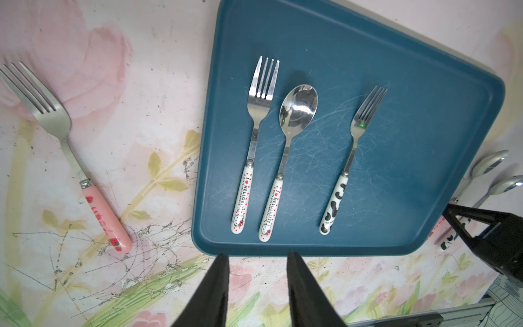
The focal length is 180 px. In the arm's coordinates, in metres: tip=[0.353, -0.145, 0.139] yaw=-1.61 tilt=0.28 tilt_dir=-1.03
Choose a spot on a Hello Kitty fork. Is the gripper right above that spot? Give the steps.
Hello Kitty fork: at (252, 146)
Going straight down, the gripper lands at: (234, 173)
Error right in the image: about 0.019 m
Error up in the image: about 0.030 m
Image right, in the arm's axes = (cos(yaw), sin(yaw)) = (cos(-1.61), sin(-1.61)) = (-0.039, -0.999)
Image up, in the arm's axes = (-sin(yaw), cos(yaw)) = (0.999, -0.039)
Move = error right * image right + error up * image up = 0.019 * (-0.039, -0.999) + 0.030 * (0.999, -0.039) = (0.029, -0.020) m
Target = tip + move = (0.353, -0.145) + (0.029, -0.020) = (0.382, -0.165) m
Length of the move = sqrt(0.029^2 + (-0.020)^2) = 0.035 m
Lined up (within 0.02 m)? 0.035 >= 0.02, so no
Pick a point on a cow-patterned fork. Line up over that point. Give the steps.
Cow-patterned fork: at (348, 161)
Going straight down, the gripper lands at: (234, 173)
Error right in the image: about 0.140 m
Error up in the image: about 0.005 m
Image right, in the arm's axes = (cos(yaw), sin(yaw)) = (cos(-1.61), sin(-1.61)) = (-0.039, -0.999)
Image up, in the arm's axes = (-sin(yaw), cos(yaw)) = (0.999, -0.039)
Move = error right * image right + error up * image up = 0.140 * (-0.039, -0.999) + 0.005 * (0.999, -0.039) = (0.000, -0.140) m
Target = tip + move = (0.353, -0.145) + (0.000, -0.140) = (0.353, -0.285) m
Length of the move = sqrt(0.000^2 + (-0.140)^2) = 0.140 m
Lined up before the move (within 0.02 m)? 0.140 >= 0.02, so no
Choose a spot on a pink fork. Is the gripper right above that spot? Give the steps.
Pink fork: at (71, 158)
Going straight down, the gripper lands at: (234, 173)
Error right in the image: about -0.147 m
Error up in the image: about 0.027 m
Image right, in the arm's axes = (cos(yaw), sin(yaw)) = (cos(-1.61), sin(-1.61)) = (-0.039, -0.999)
Image up, in the arm's axes = (-sin(yaw), cos(yaw)) = (0.999, -0.039)
Move = error right * image right + error up * image up = -0.147 * (-0.039, -0.999) + 0.027 * (0.999, -0.039) = (0.033, 0.146) m
Target = tip + move = (0.353, -0.145) + (0.033, 0.146) = (0.386, 0.001) m
Length of the move = sqrt(0.033^2 + 0.146^2) = 0.150 m
Lined up (within 0.02 m)? 0.150 >= 0.02, so no
